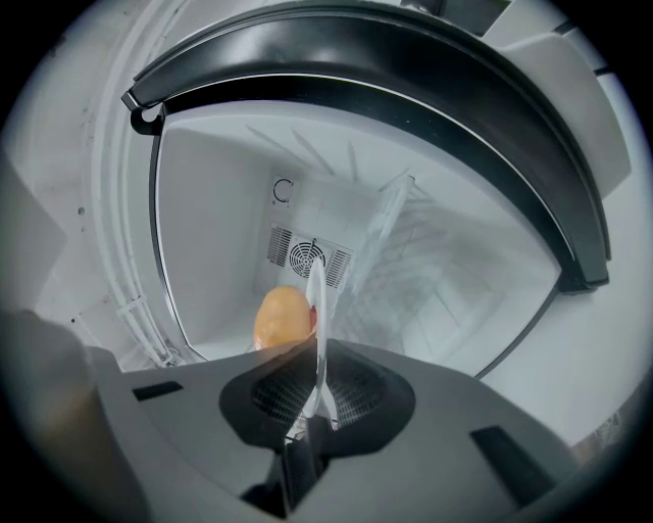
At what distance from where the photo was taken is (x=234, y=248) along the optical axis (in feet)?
0.929

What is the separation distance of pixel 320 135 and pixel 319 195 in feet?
0.653

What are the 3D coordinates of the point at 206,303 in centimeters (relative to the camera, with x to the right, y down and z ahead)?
(-22.6, 7.9, 25.3)

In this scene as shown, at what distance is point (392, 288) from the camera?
1.040ft

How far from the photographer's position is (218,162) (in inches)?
6.48

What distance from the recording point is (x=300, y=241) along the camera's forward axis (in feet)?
1.057

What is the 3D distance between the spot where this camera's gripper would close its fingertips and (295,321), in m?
0.044

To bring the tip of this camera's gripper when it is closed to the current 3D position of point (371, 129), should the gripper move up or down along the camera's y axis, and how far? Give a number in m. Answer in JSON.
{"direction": "up", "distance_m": 0.123}

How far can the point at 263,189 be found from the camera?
0.938 ft

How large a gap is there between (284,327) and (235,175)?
231mm

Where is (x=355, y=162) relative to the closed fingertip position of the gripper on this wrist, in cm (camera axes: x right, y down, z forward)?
(3.6, -14.2, 1.6)

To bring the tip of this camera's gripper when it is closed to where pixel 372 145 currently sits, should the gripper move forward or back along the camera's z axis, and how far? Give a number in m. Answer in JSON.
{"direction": "back", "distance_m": 0.030}

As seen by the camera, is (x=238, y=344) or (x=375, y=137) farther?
(x=238, y=344)

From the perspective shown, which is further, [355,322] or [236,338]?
[355,322]

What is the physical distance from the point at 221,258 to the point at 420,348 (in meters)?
0.392

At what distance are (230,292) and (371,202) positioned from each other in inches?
13.95

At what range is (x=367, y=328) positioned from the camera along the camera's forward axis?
0.370 metres

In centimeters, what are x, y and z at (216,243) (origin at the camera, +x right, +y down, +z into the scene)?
(-18.2, -3.3, 23.2)

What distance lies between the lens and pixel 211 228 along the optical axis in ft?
0.686

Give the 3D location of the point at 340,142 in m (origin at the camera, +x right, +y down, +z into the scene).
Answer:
(0.011, -0.081, 0.088)

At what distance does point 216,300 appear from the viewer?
0.927 feet

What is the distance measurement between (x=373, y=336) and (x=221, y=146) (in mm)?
488

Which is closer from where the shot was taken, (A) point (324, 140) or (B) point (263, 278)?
(A) point (324, 140)

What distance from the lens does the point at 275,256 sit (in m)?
0.351

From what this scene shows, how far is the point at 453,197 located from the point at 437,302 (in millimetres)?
210

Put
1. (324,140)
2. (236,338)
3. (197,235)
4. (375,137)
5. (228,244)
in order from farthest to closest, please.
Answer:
(236,338)
(228,244)
(197,235)
(324,140)
(375,137)

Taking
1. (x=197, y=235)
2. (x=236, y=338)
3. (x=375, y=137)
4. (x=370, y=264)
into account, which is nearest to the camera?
(x=375, y=137)
